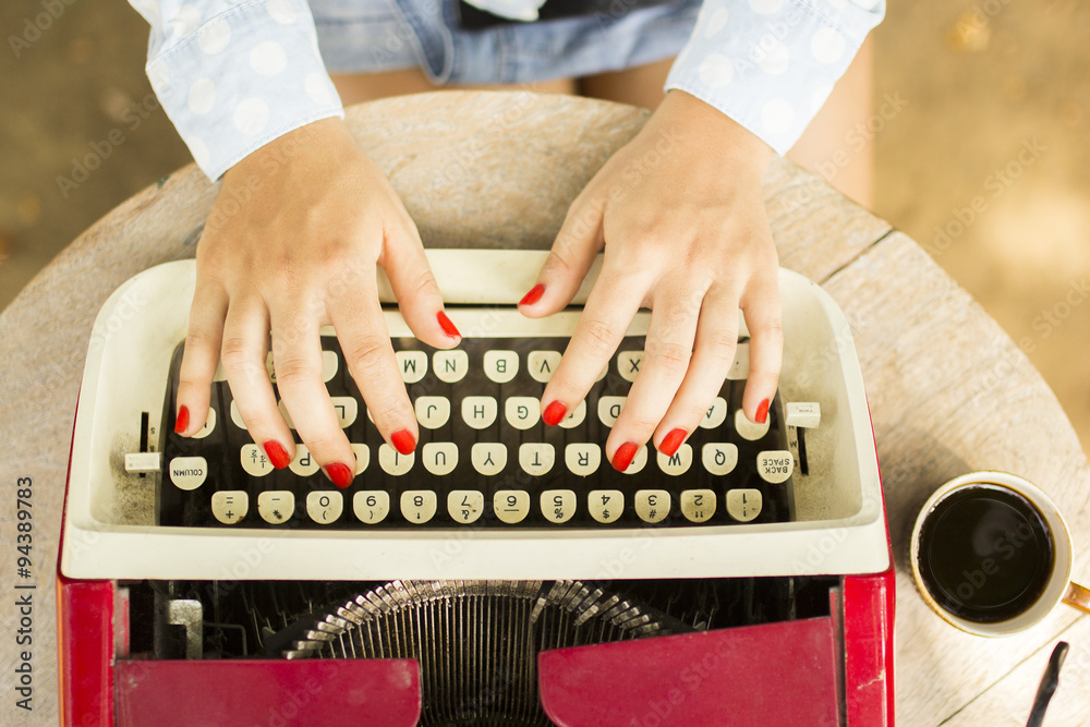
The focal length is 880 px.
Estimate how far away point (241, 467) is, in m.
0.385
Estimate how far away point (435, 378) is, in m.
0.395
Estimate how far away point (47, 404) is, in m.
0.400
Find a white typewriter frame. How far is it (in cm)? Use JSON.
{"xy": [460, 550], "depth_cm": 32.6}
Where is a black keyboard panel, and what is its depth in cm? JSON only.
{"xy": [465, 471], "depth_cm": 38.8}
